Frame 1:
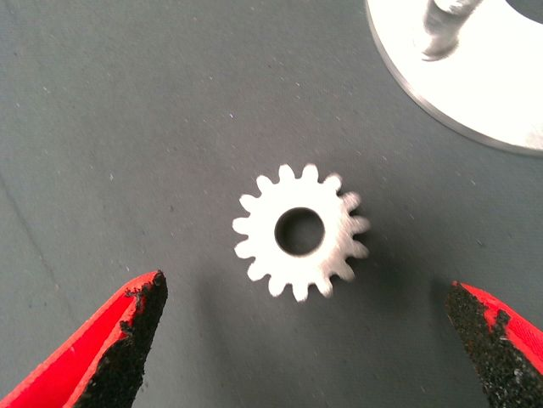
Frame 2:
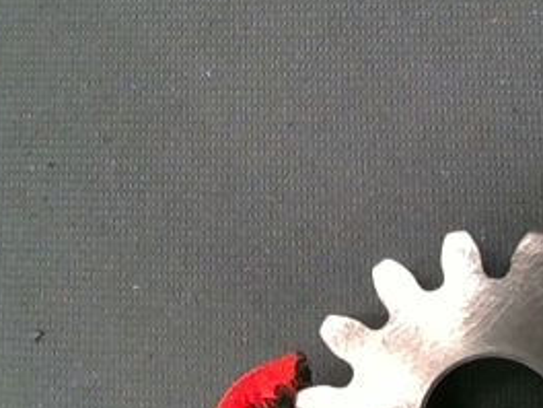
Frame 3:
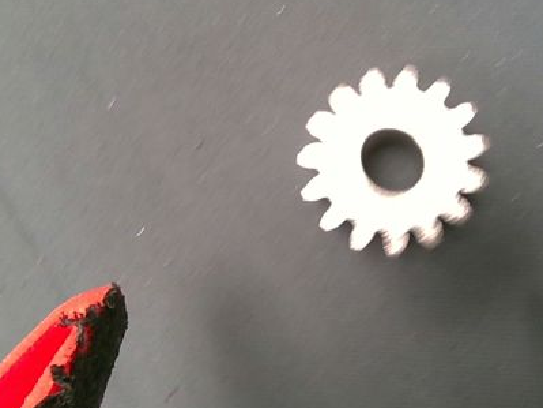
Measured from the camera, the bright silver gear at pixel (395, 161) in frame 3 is 138 millimetres away.
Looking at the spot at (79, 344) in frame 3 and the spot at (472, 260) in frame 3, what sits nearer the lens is the spot at (79, 344) in frame 3.
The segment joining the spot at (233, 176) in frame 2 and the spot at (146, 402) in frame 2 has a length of 33 millimetres.
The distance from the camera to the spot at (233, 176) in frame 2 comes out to 114 millimetres.
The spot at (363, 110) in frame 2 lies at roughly 110 millimetres from the camera.
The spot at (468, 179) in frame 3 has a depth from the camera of 116 millimetres.
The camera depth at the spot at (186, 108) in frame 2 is 117 millimetres.
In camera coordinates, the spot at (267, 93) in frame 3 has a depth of 146 millimetres.
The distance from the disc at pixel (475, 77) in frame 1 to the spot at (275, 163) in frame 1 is 76 millimetres.
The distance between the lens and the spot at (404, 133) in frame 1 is 121 millimetres.
